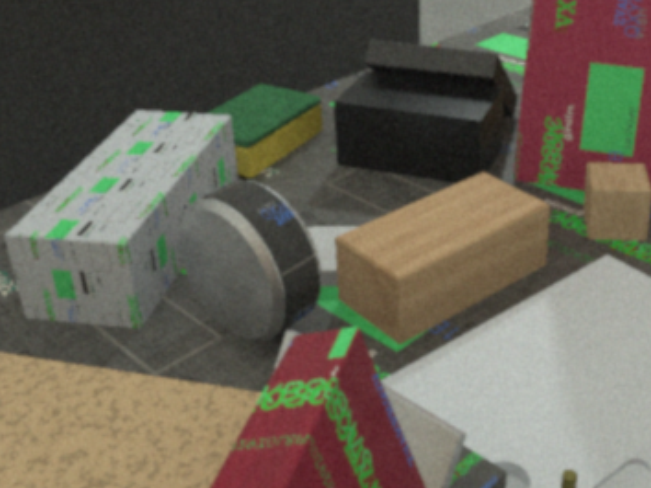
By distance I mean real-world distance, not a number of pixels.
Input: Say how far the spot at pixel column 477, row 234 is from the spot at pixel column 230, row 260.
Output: 138 millimetres
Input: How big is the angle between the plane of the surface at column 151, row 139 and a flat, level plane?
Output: 0°
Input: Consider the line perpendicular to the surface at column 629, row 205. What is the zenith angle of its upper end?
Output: 90°
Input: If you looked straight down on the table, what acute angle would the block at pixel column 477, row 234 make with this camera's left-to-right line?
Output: 36°
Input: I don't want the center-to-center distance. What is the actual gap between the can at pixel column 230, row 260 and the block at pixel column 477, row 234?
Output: 24 millimetres
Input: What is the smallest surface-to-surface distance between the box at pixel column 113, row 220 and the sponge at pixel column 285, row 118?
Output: 13 millimetres
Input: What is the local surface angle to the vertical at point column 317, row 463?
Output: 18°
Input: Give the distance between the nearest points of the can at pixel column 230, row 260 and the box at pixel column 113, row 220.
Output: 20 millimetres
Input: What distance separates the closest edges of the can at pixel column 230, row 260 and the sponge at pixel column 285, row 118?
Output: 137 millimetres
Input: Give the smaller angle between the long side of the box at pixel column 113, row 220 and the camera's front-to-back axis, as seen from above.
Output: 16°
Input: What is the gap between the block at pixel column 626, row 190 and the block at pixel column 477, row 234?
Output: 44 millimetres
